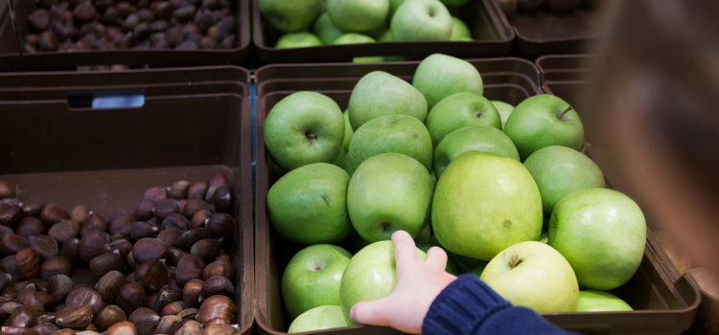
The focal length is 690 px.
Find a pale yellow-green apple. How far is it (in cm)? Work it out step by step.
Location: (485, 205)
Endpoints: (431, 218), (539, 193)
Span in the image = sqrt((539 - 431)**2 + (218 - 193)**2) = 111 px
Actual span ~ 8.5 cm
Depth = focal length * actual span / span in the image = 690 * 8.5 / 111 = 52.8 cm
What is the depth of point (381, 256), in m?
0.512
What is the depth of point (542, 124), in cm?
63.4
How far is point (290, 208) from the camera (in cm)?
59.2
